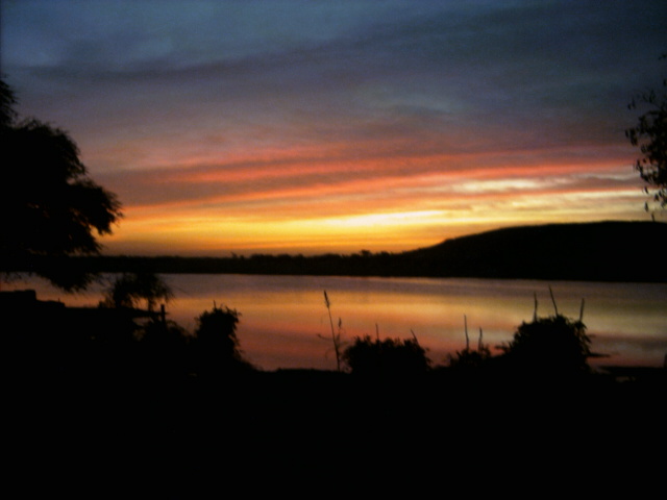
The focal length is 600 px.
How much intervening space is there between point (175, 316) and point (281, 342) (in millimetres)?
16032

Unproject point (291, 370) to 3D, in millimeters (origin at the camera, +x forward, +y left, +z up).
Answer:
(17812, 1261, -3596)

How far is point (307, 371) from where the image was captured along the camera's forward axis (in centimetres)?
1727

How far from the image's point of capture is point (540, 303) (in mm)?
69125

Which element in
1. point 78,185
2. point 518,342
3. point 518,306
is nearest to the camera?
point 518,342

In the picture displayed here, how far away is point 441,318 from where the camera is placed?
2237 inches

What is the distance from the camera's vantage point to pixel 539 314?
191ft

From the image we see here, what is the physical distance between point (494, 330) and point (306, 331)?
14838mm

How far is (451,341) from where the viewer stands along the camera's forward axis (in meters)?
41.9

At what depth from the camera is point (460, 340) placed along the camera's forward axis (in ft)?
140

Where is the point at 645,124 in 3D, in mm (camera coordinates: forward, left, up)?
(13734, -7191, 2893)

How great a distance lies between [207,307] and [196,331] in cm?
4056

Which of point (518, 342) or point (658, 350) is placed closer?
point (518, 342)

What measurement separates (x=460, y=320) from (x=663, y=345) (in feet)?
63.0

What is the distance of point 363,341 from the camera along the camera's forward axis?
1431 cm

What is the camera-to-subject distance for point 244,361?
2308 centimetres

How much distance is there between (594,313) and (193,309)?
129 feet

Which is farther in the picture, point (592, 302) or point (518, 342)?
point (592, 302)

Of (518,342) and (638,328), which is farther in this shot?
(638,328)

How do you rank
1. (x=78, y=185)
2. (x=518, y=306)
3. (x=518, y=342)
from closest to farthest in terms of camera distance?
(x=518, y=342)
(x=78, y=185)
(x=518, y=306)

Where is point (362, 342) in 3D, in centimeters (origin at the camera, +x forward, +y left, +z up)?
(1424, -68, -220)

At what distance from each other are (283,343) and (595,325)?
24377mm

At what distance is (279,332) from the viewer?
47938 millimetres
